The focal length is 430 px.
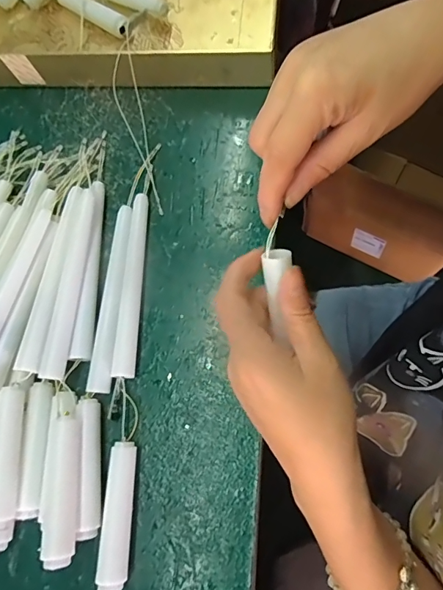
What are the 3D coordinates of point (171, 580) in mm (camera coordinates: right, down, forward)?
(-32, 191, 298)

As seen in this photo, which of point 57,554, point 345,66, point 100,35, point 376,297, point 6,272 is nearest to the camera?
point 345,66

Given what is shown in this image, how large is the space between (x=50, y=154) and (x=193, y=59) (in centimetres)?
14.8

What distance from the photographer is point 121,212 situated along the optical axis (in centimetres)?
35.8

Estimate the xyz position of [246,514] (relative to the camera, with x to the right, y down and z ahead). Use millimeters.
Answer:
(19, 151, 301)

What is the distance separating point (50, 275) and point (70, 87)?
7.66 inches

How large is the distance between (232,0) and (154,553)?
0.48 m

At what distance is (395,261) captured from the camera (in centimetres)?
99.2

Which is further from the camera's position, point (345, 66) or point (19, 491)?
point (19, 491)

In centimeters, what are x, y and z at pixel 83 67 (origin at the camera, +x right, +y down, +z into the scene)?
(-12.1, -20.3, 38.3)

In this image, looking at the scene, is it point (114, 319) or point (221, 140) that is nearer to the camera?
point (114, 319)

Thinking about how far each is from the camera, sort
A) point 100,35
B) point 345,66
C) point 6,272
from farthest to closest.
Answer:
point 100,35
point 6,272
point 345,66

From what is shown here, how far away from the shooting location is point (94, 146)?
384mm

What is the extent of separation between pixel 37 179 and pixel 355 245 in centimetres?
84.0

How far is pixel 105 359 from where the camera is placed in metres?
0.33

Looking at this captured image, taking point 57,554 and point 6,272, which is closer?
point 57,554

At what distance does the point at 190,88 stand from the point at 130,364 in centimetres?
25.2

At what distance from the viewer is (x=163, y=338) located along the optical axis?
33.8 cm

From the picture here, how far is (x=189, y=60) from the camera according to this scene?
0.36m

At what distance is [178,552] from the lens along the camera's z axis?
0.30m

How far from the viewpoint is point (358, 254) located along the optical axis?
3.570 feet

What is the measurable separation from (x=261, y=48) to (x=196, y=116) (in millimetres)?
87

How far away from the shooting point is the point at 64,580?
308mm
